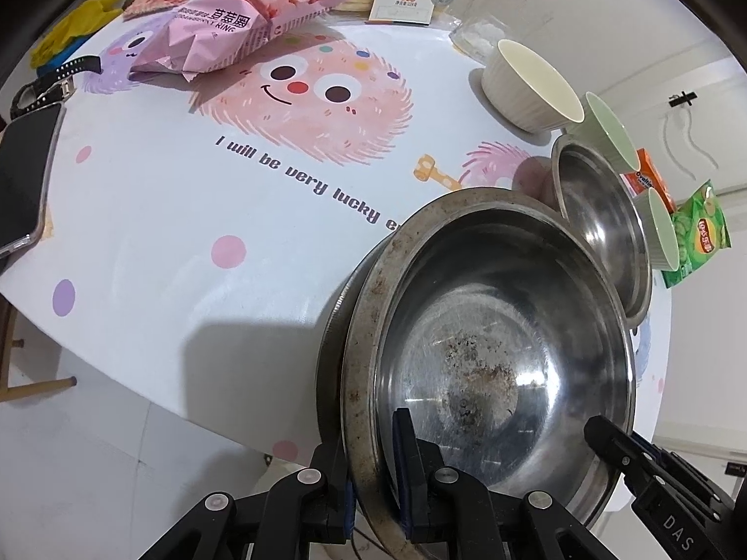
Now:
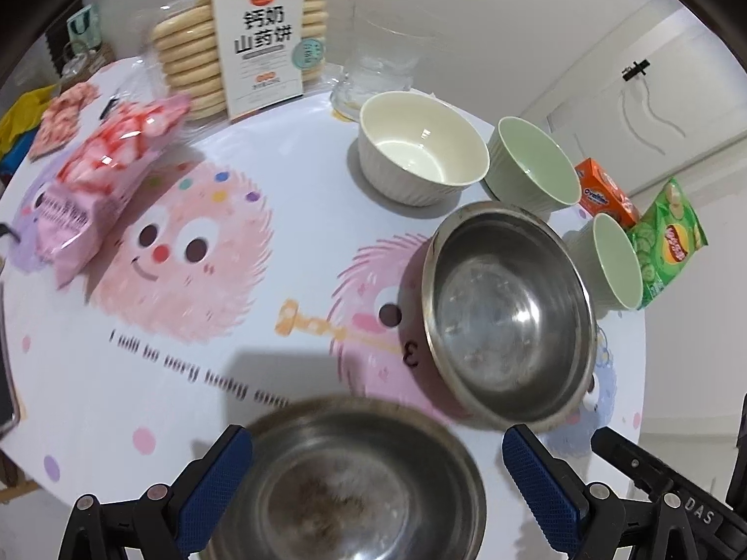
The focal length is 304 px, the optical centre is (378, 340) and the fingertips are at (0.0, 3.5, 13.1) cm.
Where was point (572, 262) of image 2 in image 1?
[635, 211]
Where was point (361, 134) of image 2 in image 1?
[494, 62]
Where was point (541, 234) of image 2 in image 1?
[616, 181]
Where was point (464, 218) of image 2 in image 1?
[571, 141]
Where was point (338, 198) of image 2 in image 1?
[463, 103]
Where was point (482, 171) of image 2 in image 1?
[580, 119]
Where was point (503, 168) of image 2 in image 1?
[583, 130]
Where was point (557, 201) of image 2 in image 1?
[628, 164]
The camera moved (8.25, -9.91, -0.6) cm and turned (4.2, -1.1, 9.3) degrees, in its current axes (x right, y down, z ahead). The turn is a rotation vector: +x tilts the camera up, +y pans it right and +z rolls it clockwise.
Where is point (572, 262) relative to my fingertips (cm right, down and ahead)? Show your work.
Match in image 1: (635, 211)
Lens distortion: too large to triangulate
Depth by eye ≈ 23.4 cm
Right of the camera ≈ 18.0 cm
Down from the camera ≈ -7.3 cm
From the fingertips = (right, down, depth) - fingertips = (18.0, -7.3, 23.4) - (0.0, 3.5, 13.1) = (18.0, -10.8, 10.3) cm
Would the fingertips close on that exact spot? no
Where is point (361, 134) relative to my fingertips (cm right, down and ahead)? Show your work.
Match in image 1: (494, 62)
Lens distortion: too large to triangulate
Depth by eye ≈ 19.1 cm
Right of the camera ≈ -1.2 cm
Down from the camera ≈ -15.5 cm
From the fingertips = (right, down, depth) - fingertips = (-1.2, -15.5, 19.1) - (0.0, 3.5, 13.1) = (-1.2, -19.0, 6.0) cm
Would the fingertips close on that exact spot? no
